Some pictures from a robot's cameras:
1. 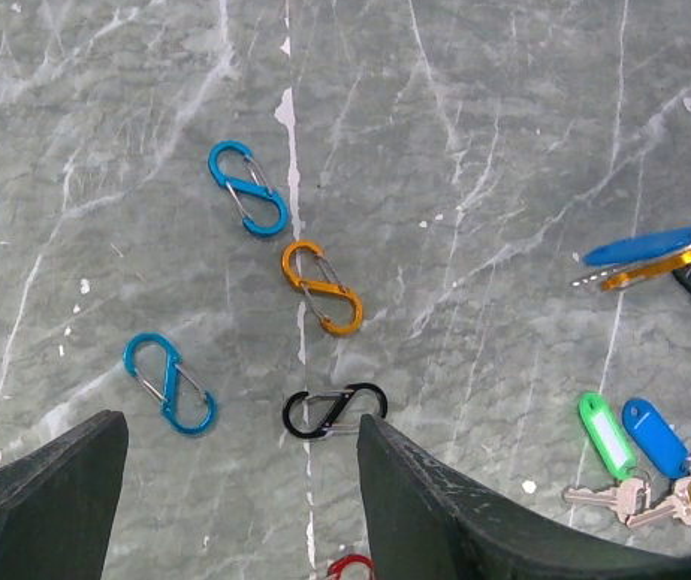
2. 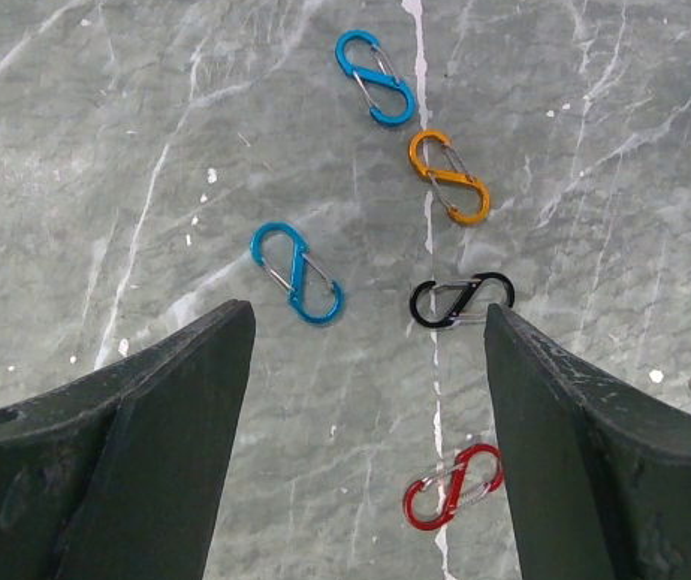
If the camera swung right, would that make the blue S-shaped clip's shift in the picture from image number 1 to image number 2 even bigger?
no
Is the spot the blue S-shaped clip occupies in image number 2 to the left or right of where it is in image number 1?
right
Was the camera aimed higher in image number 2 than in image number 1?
no
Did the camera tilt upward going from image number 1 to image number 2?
no
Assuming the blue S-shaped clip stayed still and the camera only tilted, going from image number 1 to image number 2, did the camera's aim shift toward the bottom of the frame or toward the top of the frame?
toward the bottom of the frame
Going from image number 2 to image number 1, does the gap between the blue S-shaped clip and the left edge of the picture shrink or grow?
shrink
